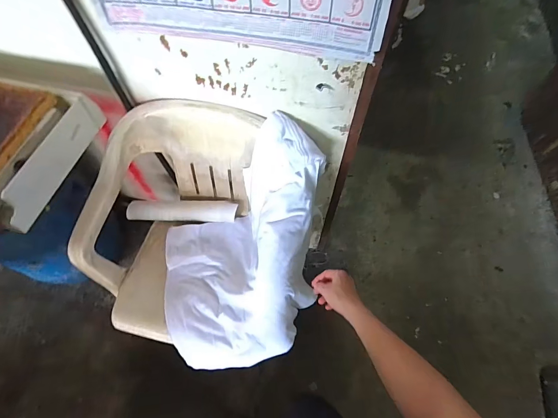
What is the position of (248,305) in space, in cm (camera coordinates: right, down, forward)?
(-7.4, 23.2, 75.0)

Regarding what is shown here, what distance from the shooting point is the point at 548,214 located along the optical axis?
1.423 m

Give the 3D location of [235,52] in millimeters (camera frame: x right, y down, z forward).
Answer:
(-95, -338, 672)

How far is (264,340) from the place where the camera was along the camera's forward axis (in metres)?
0.771

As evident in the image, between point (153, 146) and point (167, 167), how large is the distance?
4.92 inches

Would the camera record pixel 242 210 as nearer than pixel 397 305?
Yes

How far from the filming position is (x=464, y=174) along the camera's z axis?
1.562m

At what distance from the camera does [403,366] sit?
39.1 centimetres

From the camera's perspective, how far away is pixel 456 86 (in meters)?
1.817

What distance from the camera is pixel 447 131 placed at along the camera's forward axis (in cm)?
164.7

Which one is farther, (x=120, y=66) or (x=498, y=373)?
(x=498, y=373)

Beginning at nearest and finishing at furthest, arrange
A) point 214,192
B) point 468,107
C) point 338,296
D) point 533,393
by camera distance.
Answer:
1. point 338,296
2. point 214,192
3. point 533,393
4. point 468,107

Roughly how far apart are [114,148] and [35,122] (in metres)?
0.200

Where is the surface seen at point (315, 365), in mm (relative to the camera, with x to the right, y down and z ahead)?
(140, 611, 1216)

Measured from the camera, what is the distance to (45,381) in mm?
1154

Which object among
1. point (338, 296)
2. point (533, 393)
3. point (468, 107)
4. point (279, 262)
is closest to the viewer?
point (338, 296)

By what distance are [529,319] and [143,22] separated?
1741 mm

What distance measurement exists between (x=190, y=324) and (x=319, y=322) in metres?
0.608

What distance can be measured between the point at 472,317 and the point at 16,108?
1604 millimetres

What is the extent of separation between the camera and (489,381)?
122.1 centimetres

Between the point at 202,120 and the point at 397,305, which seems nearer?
the point at 202,120

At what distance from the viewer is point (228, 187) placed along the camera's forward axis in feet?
3.223

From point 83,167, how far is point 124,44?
0.515 meters
